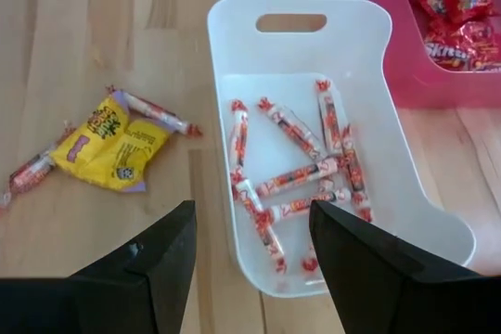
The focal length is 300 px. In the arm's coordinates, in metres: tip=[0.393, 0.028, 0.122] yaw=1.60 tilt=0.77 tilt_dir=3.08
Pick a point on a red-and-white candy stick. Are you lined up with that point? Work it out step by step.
Red-and-white candy stick: at (310, 173)
Spot straight below the gripper: (232, 255)
Gap right in the image ≈ 0.059 m
Gap up in the image ≈ 0.061 m
Image right, in the arm's axes = (cos(yaw), sin(yaw)) = (cos(1.60), sin(1.60)) = (-0.029, 1.000)
Image up, in the arm's axes = (-sin(yaw), cos(yaw)) = (-1.000, -0.029)
Move = gap right · image right + gap up · image up = 0.059 · (-0.029, 1.000) + 0.061 · (-1.000, -0.029) = (-0.063, 0.057) m
New position = tip + move = (0.393, 0.028) + (-0.063, 0.057) = (0.330, 0.085) m
Distance to move = √((-0.063)² + 0.057²) = 0.085 m
Lined up (within 0.02 m)? 0.085 ≥ 0.02, so no
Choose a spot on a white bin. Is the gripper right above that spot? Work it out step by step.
White bin: at (270, 64)
Spot straight below the gripper: (232, 255)
Gap right in the image ≈ 0.032 m
Gap up in the image ≈ 0.165 m
Image right, in the arm's axes = (cos(yaw), sin(yaw)) = (cos(1.60), sin(1.60)) = (-0.029, 1.000)
Image up, in the arm's axes = (-sin(yaw), cos(yaw)) = (-1.000, -0.029)
Move = gap right · image right + gap up · image up = 0.032 · (-0.029, 1.000) + 0.165 · (-1.000, -0.029) = (-0.166, 0.027) m
New position = tip + move = (0.393, 0.028) + (-0.166, 0.027) = (0.227, 0.055) m
Distance to move = √((-0.166)² + 0.027²) = 0.168 m
Lined up (within 0.02 m)? 0.168 ≥ 0.02, so no
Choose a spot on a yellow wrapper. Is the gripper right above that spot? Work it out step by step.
Yellow wrapper: at (103, 154)
Spot straight below the gripper: (232, 255)
Gap right in the image ≈ -0.096 m
Gap up in the image ≈ 0.066 m
Image right, in the arm's axes = (cos(yaw), sin(yaw)) = (cos(1.60), sin(1.60)) = (-0.029, 1.000)
Image up, in the arm's axes = (-sin(yaw), cos(yaw)) = (-1.000, -0.029)
Move = gap right · image right + gap up · image up = -0.096 · (-0.029, 1.000) + 0.066 · (-1.000, -0.029) = (-0.063, -0.098) m
New position = tip + move = (0.393, 0.028) + (-0.063, -0.098) = (0.330, -0.070) m
Distance to move = √((-0.063)² + (-0.098)²) = 0.117 m
Lined up (within 0.02 m)? 0.117 ≥ 0.02, so no
